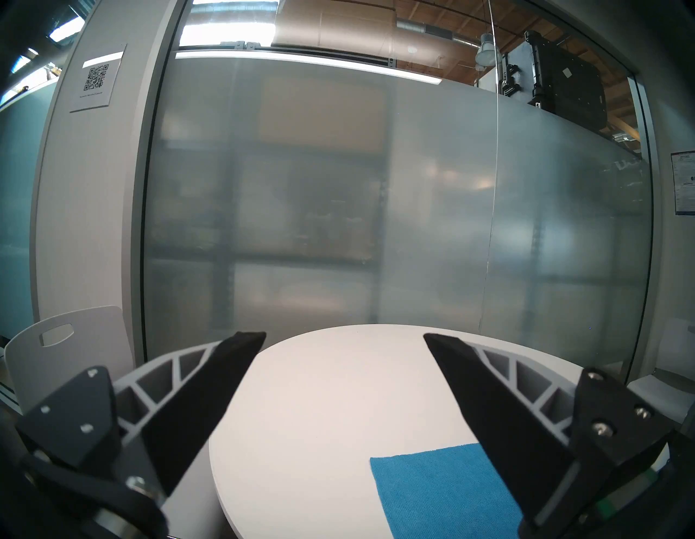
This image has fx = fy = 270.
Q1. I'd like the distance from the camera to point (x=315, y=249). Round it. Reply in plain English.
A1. It's about 100 cm away.

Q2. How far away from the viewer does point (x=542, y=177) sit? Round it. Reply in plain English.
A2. Looks like 107 cm.

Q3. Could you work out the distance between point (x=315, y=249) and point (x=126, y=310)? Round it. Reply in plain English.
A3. Roughly 73 cm.

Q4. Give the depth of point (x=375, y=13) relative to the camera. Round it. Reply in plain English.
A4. Close to 143 cm.

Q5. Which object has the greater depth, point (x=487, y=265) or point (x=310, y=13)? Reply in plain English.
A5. Point (x=310, y=13) is the more distant one.

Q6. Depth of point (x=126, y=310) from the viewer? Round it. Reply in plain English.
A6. 85 cm, roughly.

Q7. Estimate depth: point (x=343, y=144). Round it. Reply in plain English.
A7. The camera is 96 cm from point (x=343, y=144).

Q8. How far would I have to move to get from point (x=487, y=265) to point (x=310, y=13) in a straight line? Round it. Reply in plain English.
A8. roughly 177 cm

